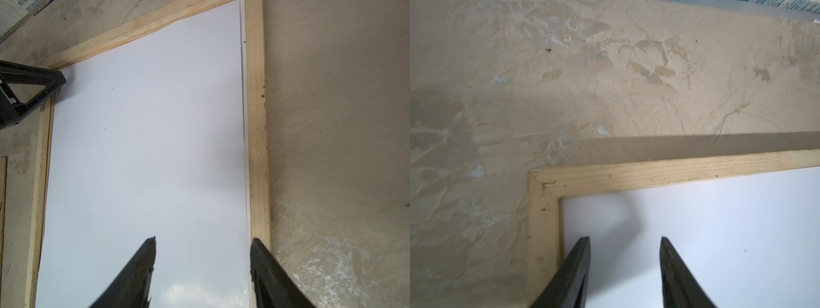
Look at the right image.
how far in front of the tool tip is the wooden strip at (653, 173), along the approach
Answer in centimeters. 3.5 cm from the fingertips.
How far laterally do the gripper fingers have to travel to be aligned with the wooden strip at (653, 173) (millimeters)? 21 mm right, roughly.
